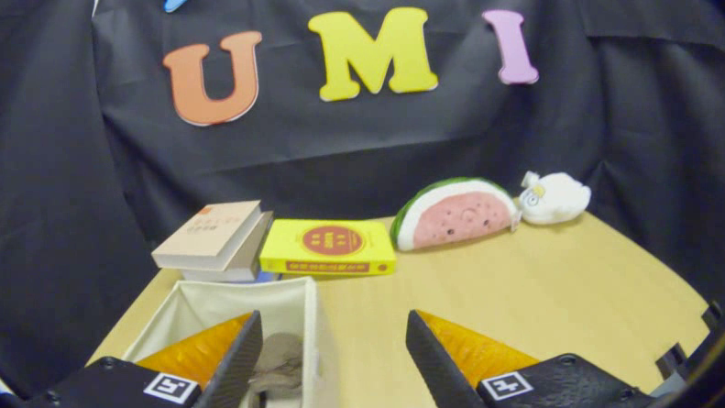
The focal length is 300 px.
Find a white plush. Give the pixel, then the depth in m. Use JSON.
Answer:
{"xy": [556, 196], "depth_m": 0.635}

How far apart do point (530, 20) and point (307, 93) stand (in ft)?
2.852

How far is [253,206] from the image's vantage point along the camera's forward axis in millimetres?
704

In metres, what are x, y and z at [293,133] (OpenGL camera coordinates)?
(-0.203, 0.240, -0.839)

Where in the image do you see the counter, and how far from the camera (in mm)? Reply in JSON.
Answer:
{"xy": [535, 303], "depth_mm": 433}

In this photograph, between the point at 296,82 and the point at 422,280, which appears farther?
the point at 296,82

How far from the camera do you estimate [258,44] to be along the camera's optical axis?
2.438 ft

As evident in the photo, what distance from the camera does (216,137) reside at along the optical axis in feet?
2.699

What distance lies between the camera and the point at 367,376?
1.115 ft

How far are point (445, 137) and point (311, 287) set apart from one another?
0.720 meters

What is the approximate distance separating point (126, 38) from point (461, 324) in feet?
4.554

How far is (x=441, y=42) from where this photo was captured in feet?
2.505

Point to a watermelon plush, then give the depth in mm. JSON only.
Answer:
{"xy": [457, 213], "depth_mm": 618}

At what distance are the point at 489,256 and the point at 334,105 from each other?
628 millimetres

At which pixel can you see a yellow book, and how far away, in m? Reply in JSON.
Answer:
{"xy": [328, 248], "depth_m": 0.587}

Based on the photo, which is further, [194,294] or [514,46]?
[514,46]

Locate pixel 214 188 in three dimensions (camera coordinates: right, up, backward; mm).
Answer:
(-472, 53, -866)

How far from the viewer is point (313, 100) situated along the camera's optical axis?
81.3cm

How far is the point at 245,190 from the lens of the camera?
0.881m

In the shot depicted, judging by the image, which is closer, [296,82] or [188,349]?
[188,349]

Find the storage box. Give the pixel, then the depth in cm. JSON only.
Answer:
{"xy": [307, 368], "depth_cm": 20.7}

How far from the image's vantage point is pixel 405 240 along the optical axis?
2.067 feet
